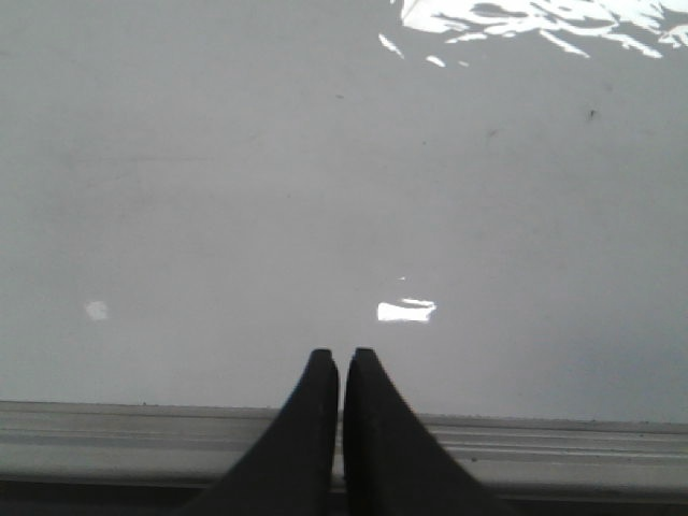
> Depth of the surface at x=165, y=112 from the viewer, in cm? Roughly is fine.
Roughly 17 cm from the viewpoint.
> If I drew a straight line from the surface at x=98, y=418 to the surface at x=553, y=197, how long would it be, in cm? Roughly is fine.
Just about 16 cm.
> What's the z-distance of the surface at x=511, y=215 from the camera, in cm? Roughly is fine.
That's 17 cm.
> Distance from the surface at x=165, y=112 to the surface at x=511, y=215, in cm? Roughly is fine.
I'd say 11 cm.
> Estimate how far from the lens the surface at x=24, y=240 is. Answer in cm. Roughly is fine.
16 cm.
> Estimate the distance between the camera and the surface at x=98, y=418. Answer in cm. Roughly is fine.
The surface at x=98, y=418 sits about 16 cm away.
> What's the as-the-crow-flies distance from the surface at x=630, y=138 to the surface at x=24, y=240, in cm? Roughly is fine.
About 19 cm apart.
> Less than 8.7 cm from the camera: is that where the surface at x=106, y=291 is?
no
